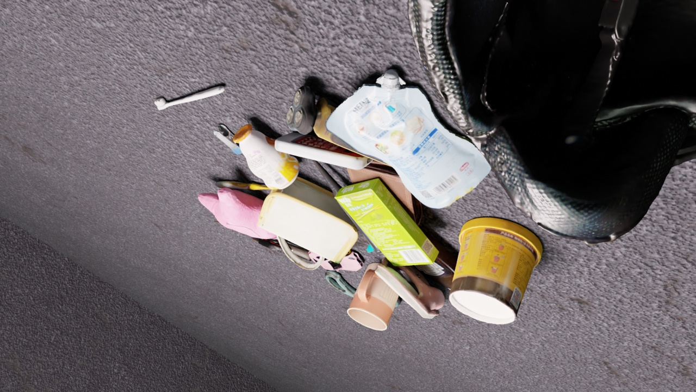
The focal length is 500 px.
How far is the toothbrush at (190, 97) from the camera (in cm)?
75.9
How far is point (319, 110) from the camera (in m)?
0.603
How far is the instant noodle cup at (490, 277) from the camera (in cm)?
71.3
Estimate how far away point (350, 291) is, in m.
1.103
